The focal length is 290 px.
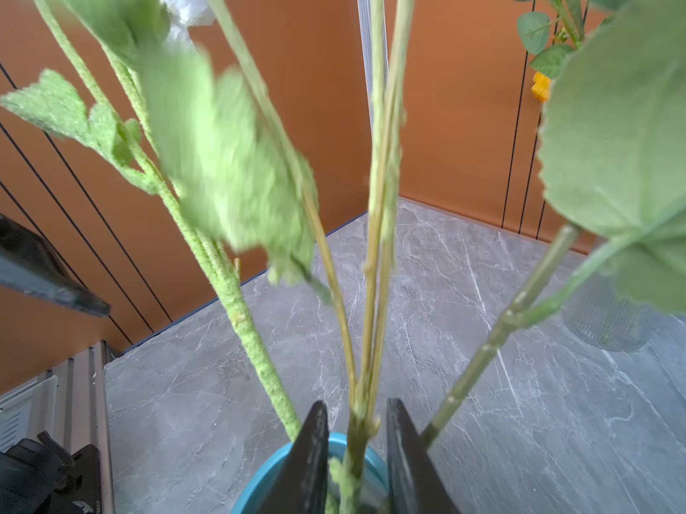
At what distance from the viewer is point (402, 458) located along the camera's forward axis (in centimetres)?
6.8

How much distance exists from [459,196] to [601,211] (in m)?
0.685

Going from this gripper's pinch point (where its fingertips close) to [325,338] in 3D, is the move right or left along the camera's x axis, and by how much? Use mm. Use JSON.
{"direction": "left", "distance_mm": 30}

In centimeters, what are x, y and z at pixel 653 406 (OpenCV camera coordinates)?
(33.7, 15.2, 30.0)

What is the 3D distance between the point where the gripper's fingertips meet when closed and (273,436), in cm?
31.5

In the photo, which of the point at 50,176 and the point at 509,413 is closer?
the point at 509,413

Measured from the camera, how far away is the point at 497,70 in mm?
501

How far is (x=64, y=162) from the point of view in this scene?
0.443 meters

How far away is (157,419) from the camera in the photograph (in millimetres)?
407

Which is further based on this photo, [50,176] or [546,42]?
[50,176]

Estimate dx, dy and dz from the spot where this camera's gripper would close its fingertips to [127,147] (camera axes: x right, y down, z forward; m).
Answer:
(-0.084, -0.086, 0.016)

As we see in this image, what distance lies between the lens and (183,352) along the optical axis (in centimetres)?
49.3

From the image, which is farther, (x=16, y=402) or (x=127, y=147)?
(x=16, y=402)

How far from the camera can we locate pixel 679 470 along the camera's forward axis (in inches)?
10.18

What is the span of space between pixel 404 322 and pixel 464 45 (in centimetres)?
49.8

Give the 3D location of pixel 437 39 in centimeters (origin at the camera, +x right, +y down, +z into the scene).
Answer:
(19.2, -41.2, 56.1)

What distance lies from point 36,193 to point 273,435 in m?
0.467

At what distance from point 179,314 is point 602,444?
69.5cm

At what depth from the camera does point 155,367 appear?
1.574 ft

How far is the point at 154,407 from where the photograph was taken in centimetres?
42.2

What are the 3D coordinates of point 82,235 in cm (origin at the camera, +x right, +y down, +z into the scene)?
(-41.8, -3.4, 48.9)

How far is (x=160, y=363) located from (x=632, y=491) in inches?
23.61

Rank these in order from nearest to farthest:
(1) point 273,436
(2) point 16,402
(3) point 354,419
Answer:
1. (3) point 354,419
2. (1) point 273,436
3. (2) point 16,402

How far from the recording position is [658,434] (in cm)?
28.1

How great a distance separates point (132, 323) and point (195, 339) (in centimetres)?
16.4

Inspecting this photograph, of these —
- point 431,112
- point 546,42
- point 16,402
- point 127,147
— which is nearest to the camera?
point 127,147

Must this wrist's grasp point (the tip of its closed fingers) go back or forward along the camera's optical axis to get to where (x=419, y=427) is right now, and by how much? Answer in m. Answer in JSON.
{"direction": "forward", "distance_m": 0.236}
